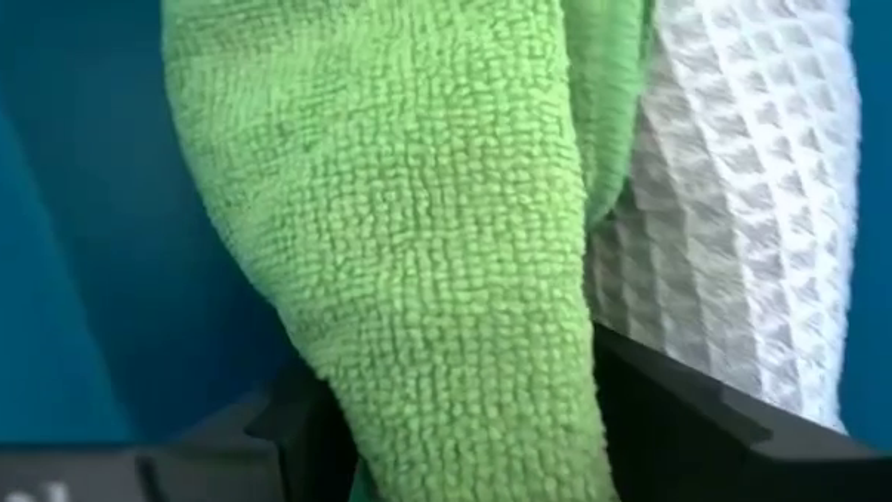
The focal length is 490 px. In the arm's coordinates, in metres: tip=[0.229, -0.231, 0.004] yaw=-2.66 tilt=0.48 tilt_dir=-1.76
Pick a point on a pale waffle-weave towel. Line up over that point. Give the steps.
Pale waffle-weave towel: pixel (746, 193)
Spot straight below the gripper: (463, 349)
Gap right in the image ~ 0.049 m
Gap up in the image ~ 0.034 m
Image right, in the arm's axes = (cos(yaw), sin(yaw)) = (cos(-2.66), sin(-2.66)) = (-0.886, -0.463)
Image up, in the arm's axes = (-sin(yaw), cos(yaw)) = (0.463, -0.886)
Move = gap right * image right + gap up * image up = 0.049 * (-0.886, -0.463) + 0.034 * (0.463, -0.886) = (-0.028, -0.053) m
Goal = tip + move = (0.229, -0.231) + (-0.028, -0.053) = (0.201, -0.284) m
Length of the move = sqrt((-0.028)**2 + (-0.053)**2) = 0.060 m
Lined up before the move (within 0.02 m)? 0.060 >= 0.02, so no
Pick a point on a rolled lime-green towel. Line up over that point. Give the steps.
Rolled lime-green towel: pixel (434, 252)
Spot straight below the gripper: (463, 349)
Gap right in the image ~ -0.020 m
Gap up in the image ~ 0.020 m
Image right, in the arm's axes = (cos(yaw), sin(yaw)) = (cos(-2.66), sin(-2.66)) = (-0.886, -0.463)
Image up, in the arm's axes = (-sin(yaw), cos(yaw)) = (0.463, -0.886)
Move = gap right * image right + gap up * image up = -0.020 * (-0.886, -0.463) + 0.020 * (0.463, -0.886) = (0.027, -0.008) m
Goal = tip + move = (0.229, -0.231) + (0.027, -0.008) = (0.256, -0.239) m
Length of the move = sqrt(0.027**2 + (-0.008)**2) = 0.028 m
Lined up before the move (within 0.02 m)? 0.028 >= 0.02, so no
